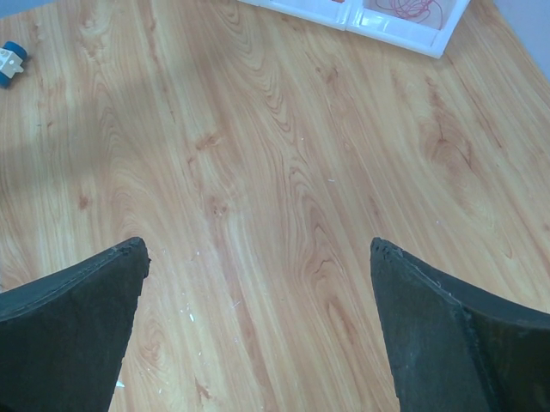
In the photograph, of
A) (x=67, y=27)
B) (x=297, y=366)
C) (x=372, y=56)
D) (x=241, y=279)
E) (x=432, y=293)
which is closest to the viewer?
(x=432, y=293)

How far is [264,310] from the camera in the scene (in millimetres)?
395

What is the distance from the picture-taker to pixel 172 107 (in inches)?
18.94

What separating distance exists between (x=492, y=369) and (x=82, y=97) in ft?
1.82

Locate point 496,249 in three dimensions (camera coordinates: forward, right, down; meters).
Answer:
(0.395, 0.237, 0.046)

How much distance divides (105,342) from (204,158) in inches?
14.17

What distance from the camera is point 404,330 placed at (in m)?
0.11

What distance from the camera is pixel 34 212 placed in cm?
45.1

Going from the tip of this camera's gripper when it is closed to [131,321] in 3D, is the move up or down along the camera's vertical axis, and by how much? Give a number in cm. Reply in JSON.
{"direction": "down", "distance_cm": 2.5}

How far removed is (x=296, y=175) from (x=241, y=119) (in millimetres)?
104

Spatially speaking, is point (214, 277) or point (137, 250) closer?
point (137, 250)

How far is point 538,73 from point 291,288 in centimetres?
40.2

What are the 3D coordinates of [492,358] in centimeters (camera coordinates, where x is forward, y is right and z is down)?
(6.5, 3.8, 2.7)

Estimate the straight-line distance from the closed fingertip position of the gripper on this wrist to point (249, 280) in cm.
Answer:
26.5

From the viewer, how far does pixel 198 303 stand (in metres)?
0.40

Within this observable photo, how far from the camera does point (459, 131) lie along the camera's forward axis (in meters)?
0.44

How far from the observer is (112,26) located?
532mm

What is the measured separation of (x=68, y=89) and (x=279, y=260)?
0.38 m

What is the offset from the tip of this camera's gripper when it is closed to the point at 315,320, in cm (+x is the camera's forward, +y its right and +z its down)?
(23.8, 5.1, 10.3)

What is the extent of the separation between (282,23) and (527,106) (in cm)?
32.9

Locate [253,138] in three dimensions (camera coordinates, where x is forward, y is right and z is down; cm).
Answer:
(45.8, -2.6, -8.4)

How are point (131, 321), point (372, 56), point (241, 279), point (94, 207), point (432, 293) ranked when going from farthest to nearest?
1. point (372, 56)
2. point (94, 207)
3. point (241, 279)
4. point (131, 321)
5. point (432, 293)

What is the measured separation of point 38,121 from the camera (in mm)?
491

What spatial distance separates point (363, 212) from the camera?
0.42 metres

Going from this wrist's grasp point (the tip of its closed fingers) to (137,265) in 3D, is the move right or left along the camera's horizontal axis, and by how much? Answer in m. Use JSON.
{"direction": "left", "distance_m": 0.043}

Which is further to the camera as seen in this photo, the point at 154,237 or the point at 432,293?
the point at 154,237

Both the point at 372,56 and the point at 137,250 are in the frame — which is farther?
the point at 372,56
